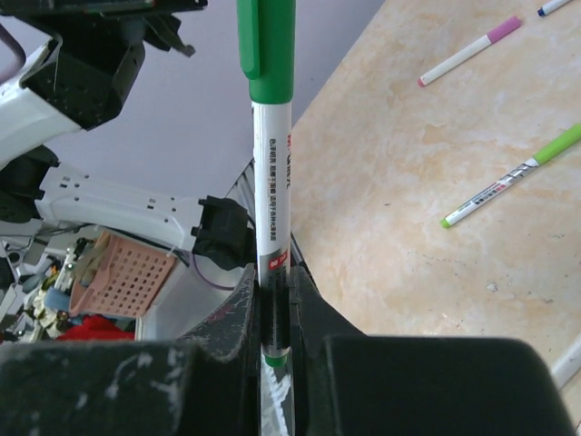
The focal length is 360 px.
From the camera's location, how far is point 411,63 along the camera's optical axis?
1.674 ft

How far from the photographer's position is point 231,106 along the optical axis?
0.738 meters

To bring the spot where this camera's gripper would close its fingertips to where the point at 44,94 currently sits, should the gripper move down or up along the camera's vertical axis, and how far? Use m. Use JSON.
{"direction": "up", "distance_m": 0.119}

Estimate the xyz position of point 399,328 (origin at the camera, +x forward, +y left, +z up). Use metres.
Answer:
(0.365, -0.113, -0.111)

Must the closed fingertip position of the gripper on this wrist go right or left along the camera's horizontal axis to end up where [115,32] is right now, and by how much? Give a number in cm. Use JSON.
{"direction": "left", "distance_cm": 12.0}

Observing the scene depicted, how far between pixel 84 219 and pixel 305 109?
1.638ft

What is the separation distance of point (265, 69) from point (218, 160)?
74.1cm

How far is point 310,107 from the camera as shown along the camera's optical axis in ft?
2.308

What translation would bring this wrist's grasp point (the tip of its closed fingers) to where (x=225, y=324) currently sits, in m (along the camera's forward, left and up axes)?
(-0.065, 0.012, -0.004)

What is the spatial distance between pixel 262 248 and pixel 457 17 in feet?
1.683

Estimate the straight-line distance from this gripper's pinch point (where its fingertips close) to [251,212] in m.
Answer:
0.582

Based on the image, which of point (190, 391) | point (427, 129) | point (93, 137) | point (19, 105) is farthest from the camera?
point (93, 137)

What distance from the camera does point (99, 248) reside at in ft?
2.758

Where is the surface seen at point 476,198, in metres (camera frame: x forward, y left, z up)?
(0.343, -0.181, 0.022)

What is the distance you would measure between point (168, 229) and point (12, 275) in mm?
403

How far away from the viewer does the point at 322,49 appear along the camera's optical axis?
711mm

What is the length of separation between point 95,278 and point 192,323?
0.294 m

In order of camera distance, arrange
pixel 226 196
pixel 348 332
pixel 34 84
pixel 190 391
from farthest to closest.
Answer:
pixel 226 196, pixel 34 84, pixel 348 332, pixel 190 391

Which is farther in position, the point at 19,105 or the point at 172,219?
the point at 172,219

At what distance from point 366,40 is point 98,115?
0.514 m

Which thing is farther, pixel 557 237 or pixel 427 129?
pixel 427 129

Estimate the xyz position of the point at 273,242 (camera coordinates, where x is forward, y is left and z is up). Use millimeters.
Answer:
(108, 5, -6)

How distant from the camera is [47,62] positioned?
261 millimetres

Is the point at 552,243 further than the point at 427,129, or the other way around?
the point at 427,129

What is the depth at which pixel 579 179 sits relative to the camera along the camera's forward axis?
0.288 meters

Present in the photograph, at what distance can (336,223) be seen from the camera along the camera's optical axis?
19.96 inches

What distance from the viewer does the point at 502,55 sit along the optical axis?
39.3cm
